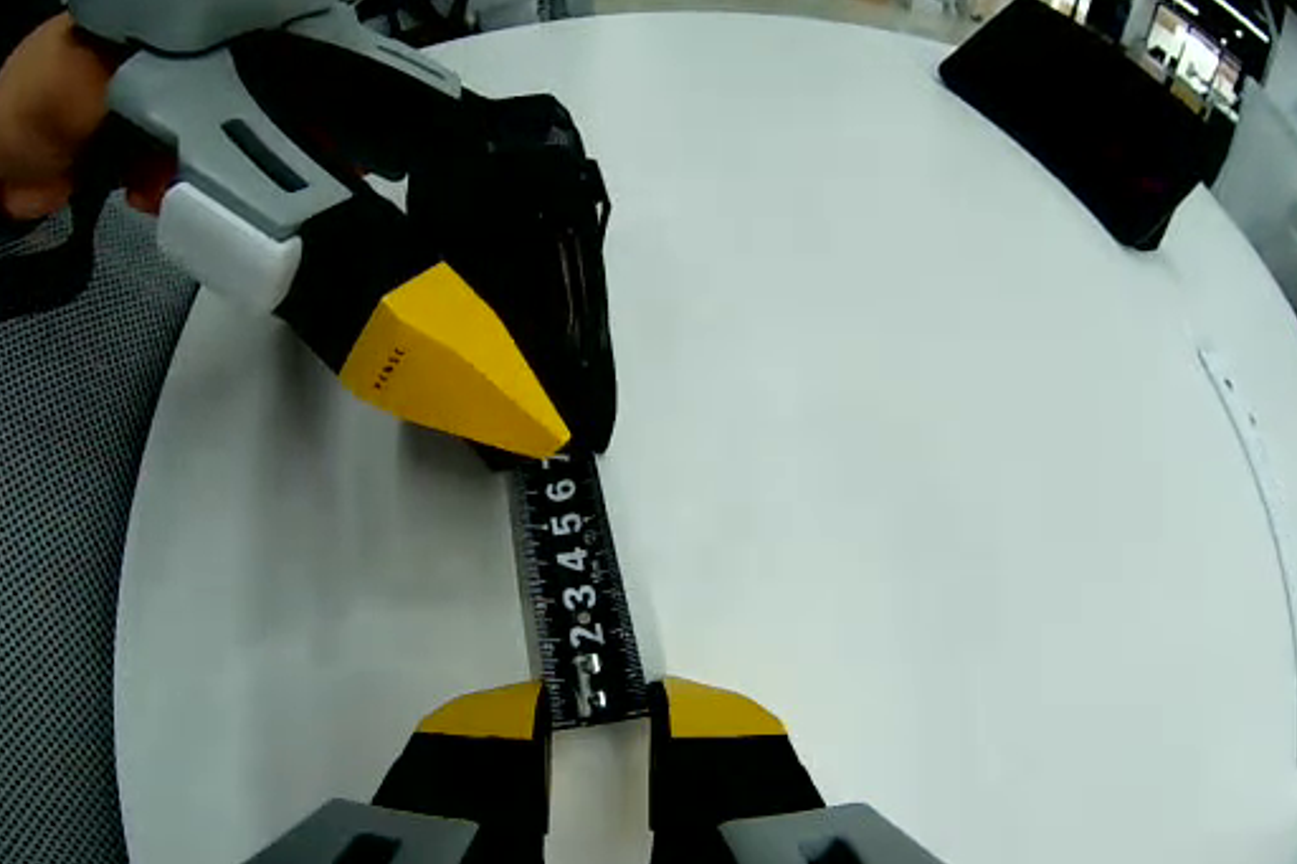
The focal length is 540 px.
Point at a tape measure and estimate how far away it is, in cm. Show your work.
Position in the image: (571, 571)
Edges: (526, 601), (623, 580)
Size in the image = √((623 - 526)² + (601 - 580)²) = 99 px
Real size ≈ 2.3 cm
Depth = focal length · real size / size in the image = 540 · 2.3 / 99 = 12.5 cm
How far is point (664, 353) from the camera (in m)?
0.19
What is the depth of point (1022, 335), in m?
0.18
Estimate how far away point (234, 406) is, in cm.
18.9
